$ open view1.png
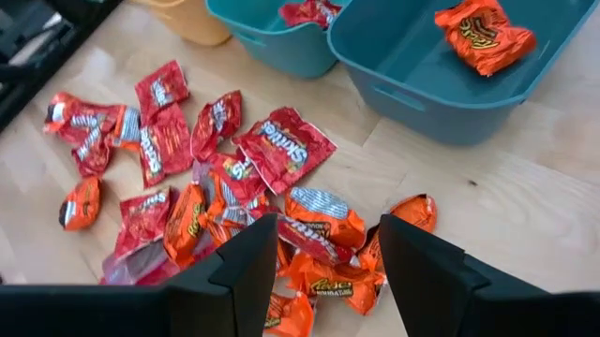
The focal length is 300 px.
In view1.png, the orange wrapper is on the right.
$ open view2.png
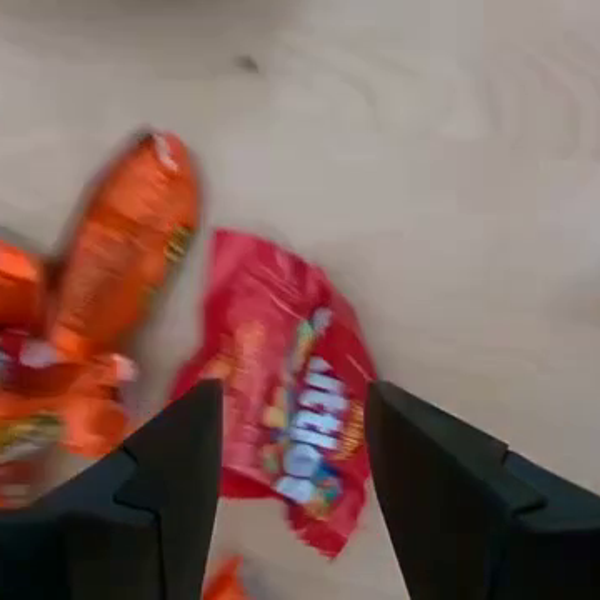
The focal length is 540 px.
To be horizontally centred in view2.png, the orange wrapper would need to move right.
